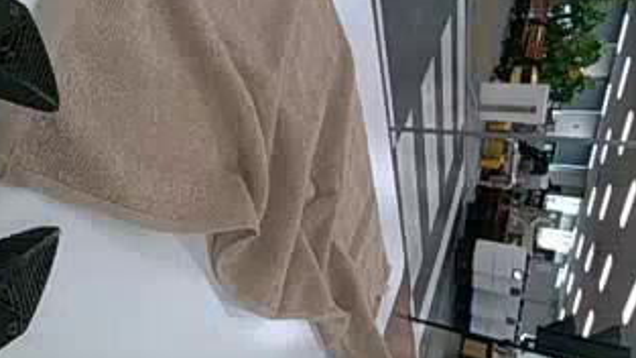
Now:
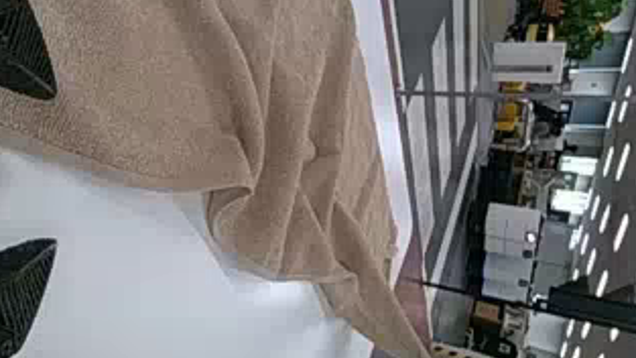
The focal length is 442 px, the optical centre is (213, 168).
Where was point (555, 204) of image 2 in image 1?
[541, 242]
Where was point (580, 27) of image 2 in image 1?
[561, 71]
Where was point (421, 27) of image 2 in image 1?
[411, 68]
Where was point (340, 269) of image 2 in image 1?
[335, 308]
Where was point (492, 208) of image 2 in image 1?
[479, 244]
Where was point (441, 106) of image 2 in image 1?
[430, 143]
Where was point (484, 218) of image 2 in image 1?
[471, 255]
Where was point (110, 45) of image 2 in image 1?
[129, 92]
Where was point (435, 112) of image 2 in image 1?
[424, 149]
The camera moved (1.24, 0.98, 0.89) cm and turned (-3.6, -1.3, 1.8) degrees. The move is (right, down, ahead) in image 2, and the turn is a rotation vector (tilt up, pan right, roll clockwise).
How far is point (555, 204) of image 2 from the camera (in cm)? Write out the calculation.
In image 1: (541, 242)
Lens distortion: small
Corrected for the turn = (541, 242) rotated by (3.6, 1.3, -1.8) degrees = (556, 204)
Shift in x = 556 - 555 = 1 px, too small to triangulate
Depth: about 866.3 cm
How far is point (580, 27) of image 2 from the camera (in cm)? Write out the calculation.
In image 1: (561, 71)
Lens distortion: small
Corrected for the turn = (561, 71) rotated by (3.6, 1.3, -1.8) degrees = (580, 28)
Shift in y = 28 - 27 = 1 px, too small to triangulate
Depth: about 837.0 cm
